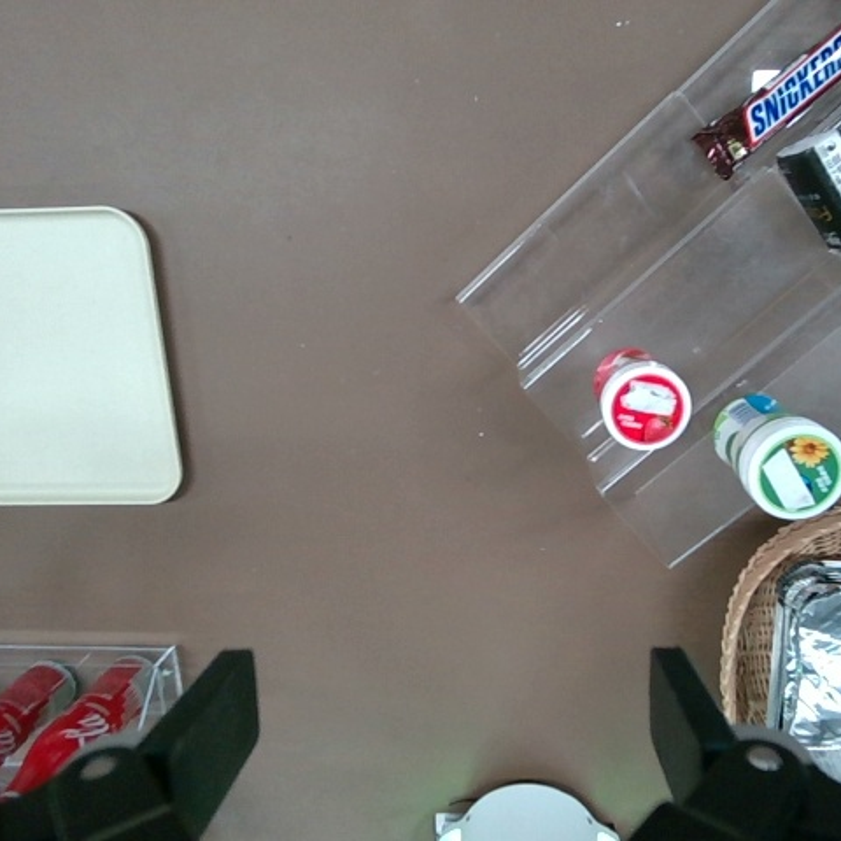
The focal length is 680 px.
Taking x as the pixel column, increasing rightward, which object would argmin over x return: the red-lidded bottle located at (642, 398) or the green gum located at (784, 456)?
the red-lidded bottle

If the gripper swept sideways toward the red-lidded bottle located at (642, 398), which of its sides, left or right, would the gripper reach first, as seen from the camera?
left

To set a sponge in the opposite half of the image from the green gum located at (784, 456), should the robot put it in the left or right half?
left

